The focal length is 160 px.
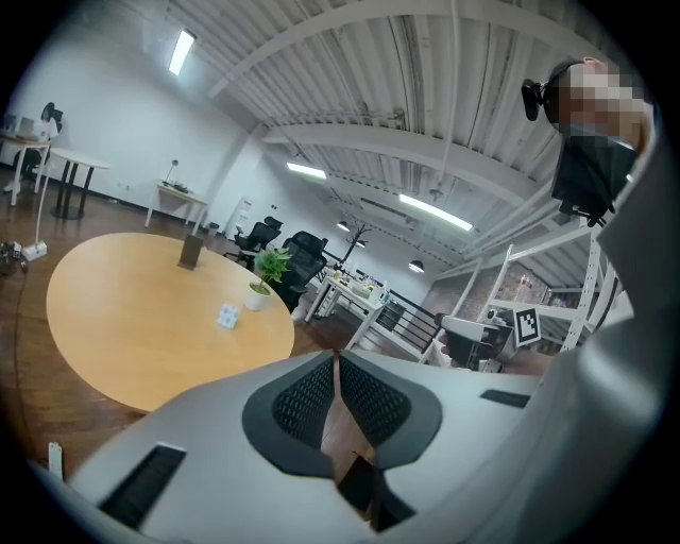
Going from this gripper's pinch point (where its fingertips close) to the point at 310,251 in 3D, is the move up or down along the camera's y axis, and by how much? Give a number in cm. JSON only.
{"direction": "up", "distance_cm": 20.8}

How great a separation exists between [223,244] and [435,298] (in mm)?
6195

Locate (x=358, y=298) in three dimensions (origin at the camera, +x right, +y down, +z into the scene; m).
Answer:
(0.308, 0.424, 2.103)

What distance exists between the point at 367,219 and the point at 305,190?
2.576 m

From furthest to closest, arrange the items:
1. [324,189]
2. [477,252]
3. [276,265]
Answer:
[324,189], [477,252], [276,265]

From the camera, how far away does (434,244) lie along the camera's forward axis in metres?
4.541

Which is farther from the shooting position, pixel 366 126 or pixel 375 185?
pixel 375 185

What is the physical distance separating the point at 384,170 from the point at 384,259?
9.799 feet

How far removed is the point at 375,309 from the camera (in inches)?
77.65

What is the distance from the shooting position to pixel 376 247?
5.376m

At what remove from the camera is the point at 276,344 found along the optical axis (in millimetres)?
550

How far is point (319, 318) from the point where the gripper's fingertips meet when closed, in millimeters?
2746

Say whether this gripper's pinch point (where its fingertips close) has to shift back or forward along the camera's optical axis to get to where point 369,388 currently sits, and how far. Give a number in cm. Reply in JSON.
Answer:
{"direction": "back", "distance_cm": 3.2}

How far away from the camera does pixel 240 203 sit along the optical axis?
147.72 inches

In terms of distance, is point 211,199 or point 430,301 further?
point 430,301

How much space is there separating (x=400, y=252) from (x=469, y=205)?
292.3cm

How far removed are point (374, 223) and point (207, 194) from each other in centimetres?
478.3

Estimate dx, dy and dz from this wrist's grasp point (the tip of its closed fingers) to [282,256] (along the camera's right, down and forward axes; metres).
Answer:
(-0.231, -0.094, 0.538)

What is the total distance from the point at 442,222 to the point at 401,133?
7.697 feet

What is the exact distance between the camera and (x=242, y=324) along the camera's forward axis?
54.1 cm

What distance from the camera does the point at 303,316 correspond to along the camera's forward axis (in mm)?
2490

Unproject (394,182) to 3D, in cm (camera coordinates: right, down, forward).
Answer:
(129.8, -185.1, 316.0)

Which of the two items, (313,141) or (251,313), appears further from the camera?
(313,141)

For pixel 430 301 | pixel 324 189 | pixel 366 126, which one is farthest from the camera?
pixel 324 189

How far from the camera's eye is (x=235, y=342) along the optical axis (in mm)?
443

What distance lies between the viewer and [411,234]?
4.755 metres

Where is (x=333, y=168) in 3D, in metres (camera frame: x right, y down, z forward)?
(-0.067, -2.715, 4.025)
